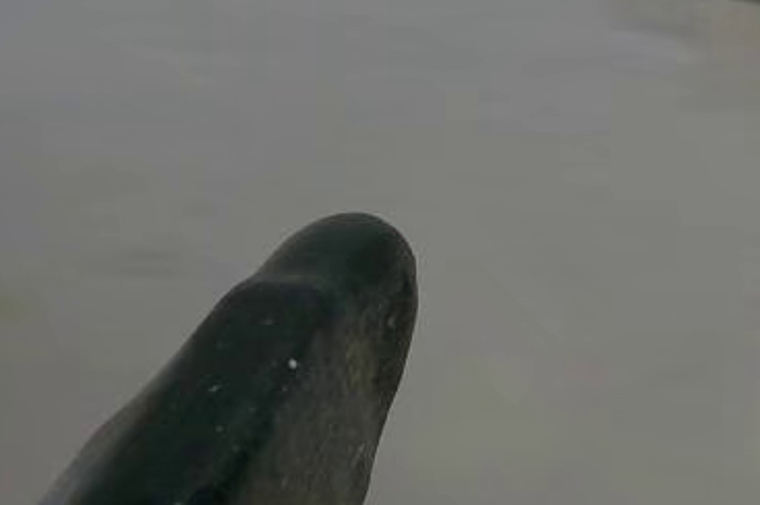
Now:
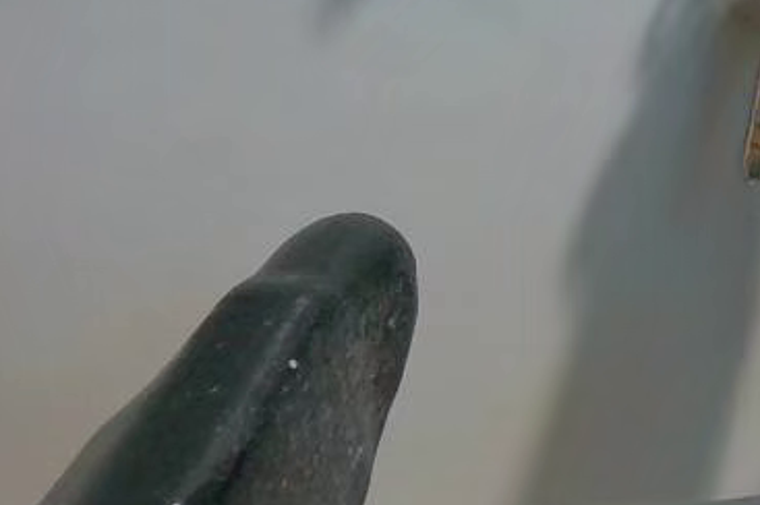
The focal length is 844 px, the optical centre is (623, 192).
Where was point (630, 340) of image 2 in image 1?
out of view
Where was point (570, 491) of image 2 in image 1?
out of view
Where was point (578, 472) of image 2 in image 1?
out of view
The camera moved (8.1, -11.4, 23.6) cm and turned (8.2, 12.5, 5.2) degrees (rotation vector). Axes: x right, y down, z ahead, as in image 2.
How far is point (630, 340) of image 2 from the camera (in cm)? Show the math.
In image 1: out of view, so can't triangulate
Depth ≈ 20.2 cm
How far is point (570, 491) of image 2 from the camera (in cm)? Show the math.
In image 1: out of view, so can't triangulate
Depth ≈ 21.3 cm
